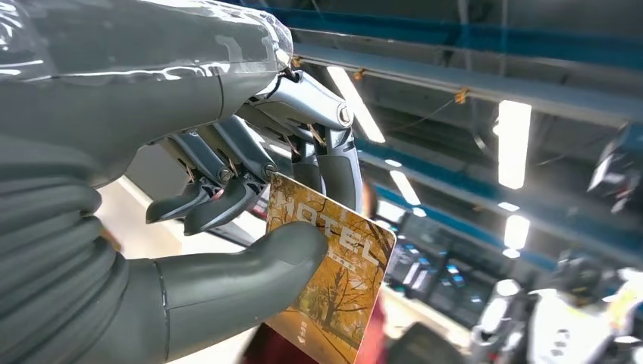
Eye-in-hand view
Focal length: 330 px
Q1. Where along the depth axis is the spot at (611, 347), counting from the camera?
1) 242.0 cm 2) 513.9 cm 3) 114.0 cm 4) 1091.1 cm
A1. 3

